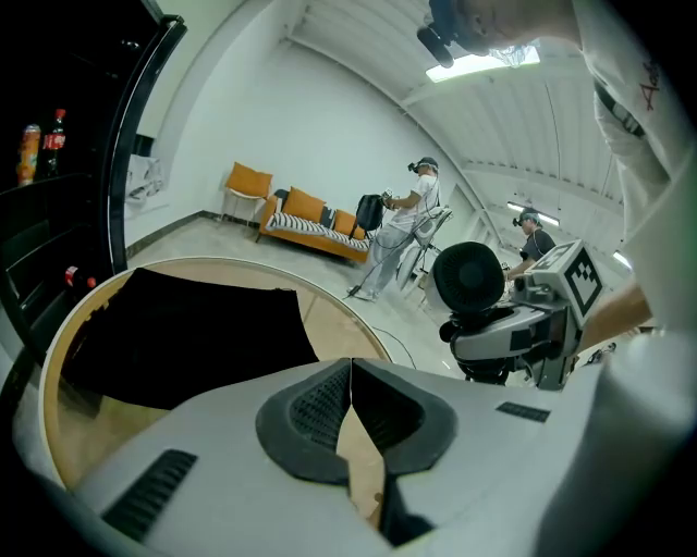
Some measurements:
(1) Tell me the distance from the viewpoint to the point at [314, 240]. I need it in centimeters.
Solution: roughly 190.0cm
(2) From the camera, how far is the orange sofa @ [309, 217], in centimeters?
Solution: roughly 209.7cm
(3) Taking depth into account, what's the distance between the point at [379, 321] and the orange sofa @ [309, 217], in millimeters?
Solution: roughly 1592mm
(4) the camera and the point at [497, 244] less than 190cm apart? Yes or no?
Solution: no
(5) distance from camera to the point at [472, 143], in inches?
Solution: roughly 79.7in
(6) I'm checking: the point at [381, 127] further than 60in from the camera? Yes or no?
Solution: yes
